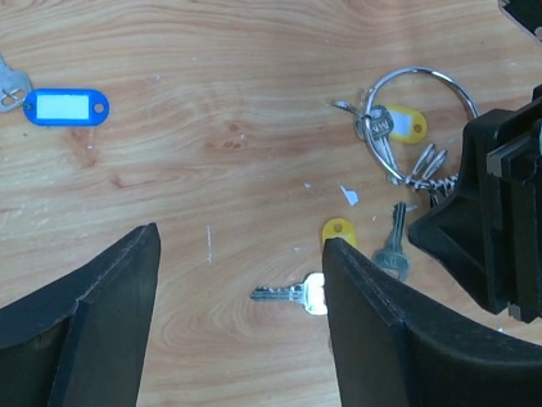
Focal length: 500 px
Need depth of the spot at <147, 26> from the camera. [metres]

0.305 metres

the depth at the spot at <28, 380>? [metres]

0.061 metres

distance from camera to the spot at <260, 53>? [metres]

0.318 metres

